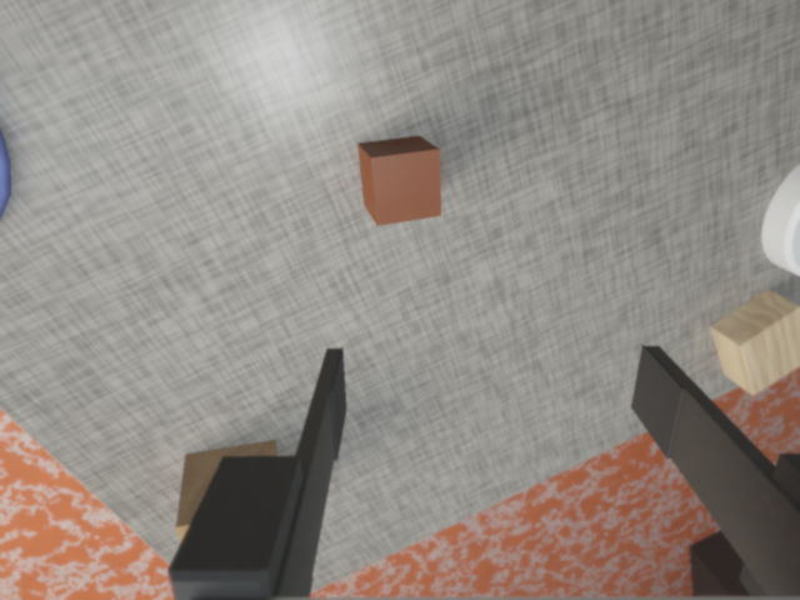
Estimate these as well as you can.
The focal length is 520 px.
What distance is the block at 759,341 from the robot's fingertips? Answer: 305 millimetres.
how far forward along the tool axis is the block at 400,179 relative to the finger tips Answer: 111 millimetres.
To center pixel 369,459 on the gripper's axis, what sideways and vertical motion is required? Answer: Left by 48 millimetres and down by 159 millimetres.
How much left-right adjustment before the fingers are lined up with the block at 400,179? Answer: Left by 26 millimetres.
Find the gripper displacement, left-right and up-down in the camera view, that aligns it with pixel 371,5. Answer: Left by 39 millimetres and up by 108 millimetres.
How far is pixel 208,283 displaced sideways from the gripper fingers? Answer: Left by 125 millimetres.
